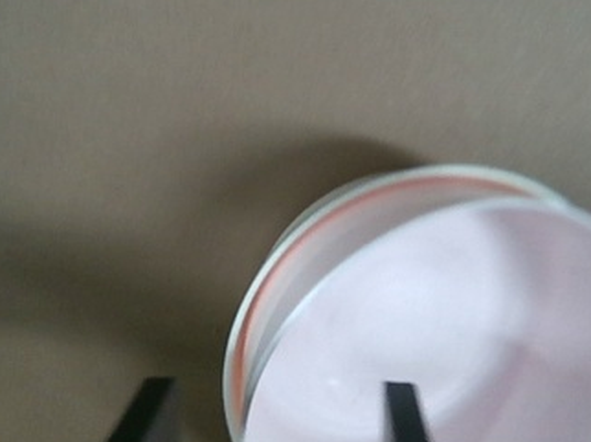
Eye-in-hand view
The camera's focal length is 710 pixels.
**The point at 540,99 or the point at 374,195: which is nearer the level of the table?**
the point at 540,99

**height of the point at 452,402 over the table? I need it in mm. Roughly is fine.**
18mm

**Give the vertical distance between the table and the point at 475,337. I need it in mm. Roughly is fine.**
16mm

